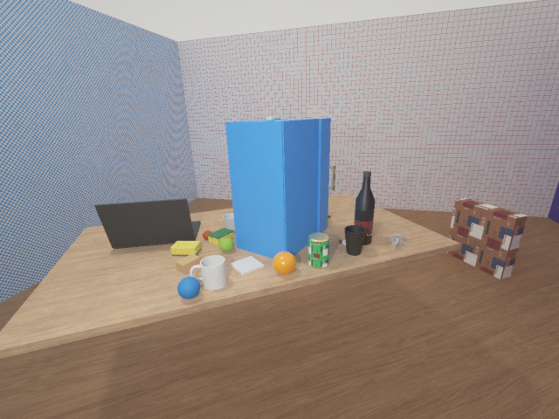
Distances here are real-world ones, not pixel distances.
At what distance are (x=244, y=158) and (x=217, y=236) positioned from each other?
38.2cm

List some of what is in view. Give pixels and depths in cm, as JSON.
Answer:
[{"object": "laptop", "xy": [148, 223], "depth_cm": 114.4}, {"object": "bottle", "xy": [365, 208], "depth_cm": 109.8}, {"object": "mug", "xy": [211, 274], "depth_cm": 86.8}, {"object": "sponge", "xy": [220, 235], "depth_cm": 120.0}]

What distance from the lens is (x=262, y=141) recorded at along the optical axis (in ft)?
3.070

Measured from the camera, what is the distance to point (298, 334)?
6.123 ft

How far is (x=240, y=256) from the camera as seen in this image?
1094mm

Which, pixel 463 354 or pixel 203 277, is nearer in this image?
pixel 203 277

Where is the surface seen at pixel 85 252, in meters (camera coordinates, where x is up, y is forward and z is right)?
(-0.181, 1.163, -0.814)

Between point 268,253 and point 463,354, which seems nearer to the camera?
point 268,253

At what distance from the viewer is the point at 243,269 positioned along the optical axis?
98.2cm

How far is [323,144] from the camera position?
1134 mm

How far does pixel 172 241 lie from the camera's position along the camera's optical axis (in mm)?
1212

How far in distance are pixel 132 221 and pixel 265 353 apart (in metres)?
1.159

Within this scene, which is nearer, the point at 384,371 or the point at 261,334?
the point at 384,371

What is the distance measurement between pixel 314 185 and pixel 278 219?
241 mm

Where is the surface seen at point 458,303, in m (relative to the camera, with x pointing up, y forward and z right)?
(-0.716, 2.118, 1.363)

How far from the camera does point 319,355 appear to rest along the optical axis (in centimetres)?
170.0

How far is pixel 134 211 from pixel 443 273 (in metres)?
2.549

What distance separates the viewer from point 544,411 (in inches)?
53.18
